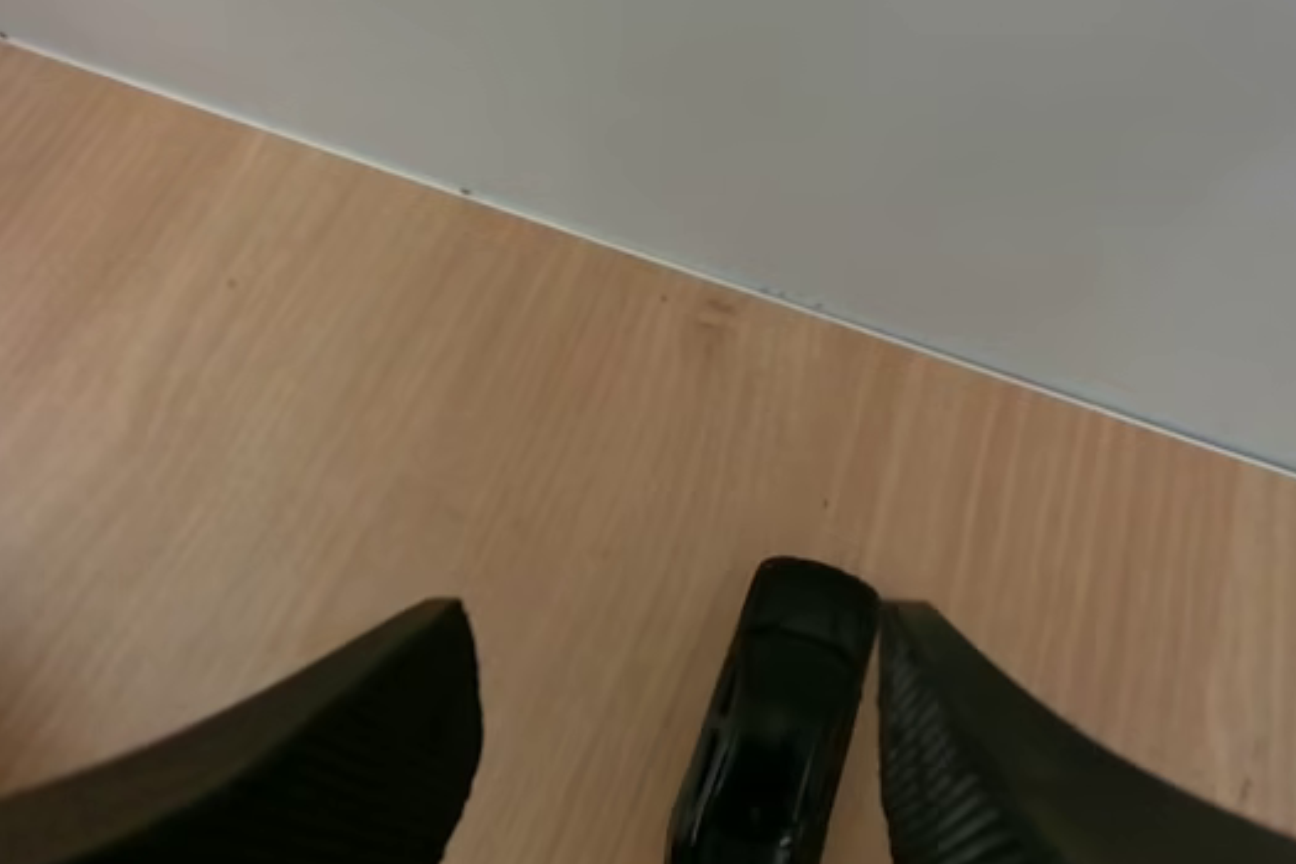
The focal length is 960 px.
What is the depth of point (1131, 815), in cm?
7.1
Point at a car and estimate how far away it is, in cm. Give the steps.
Pixel: (749, 818)
Edge pixels: (708, 719), (844, 765)
Span in pixels = sqrt((844 - 708)^2 + (765 - 719)^2) = 144 px
Actual span ≈ 2.6 cm
Distance = focal length * actual span / span in pixels = 960 * 2.6 / 144 = 17.3 cm
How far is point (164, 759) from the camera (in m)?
0.08
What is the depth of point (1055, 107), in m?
0.15
